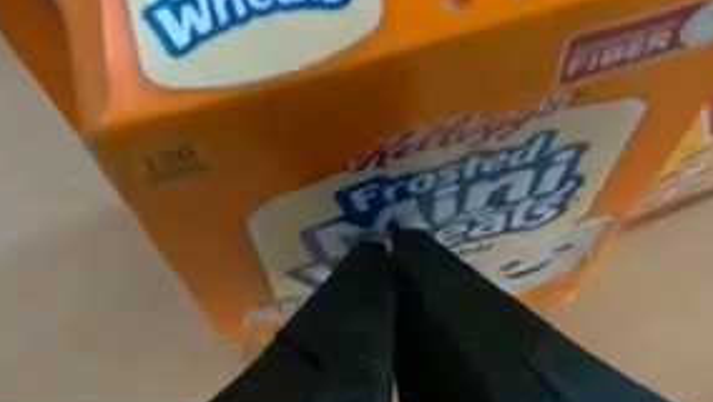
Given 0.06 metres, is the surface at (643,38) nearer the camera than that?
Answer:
no
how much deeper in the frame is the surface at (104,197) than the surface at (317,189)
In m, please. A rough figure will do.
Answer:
roughly 0.11 metres
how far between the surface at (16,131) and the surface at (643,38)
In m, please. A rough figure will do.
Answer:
roughly 0.17 metres
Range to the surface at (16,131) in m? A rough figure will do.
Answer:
roughly 0.20 metres
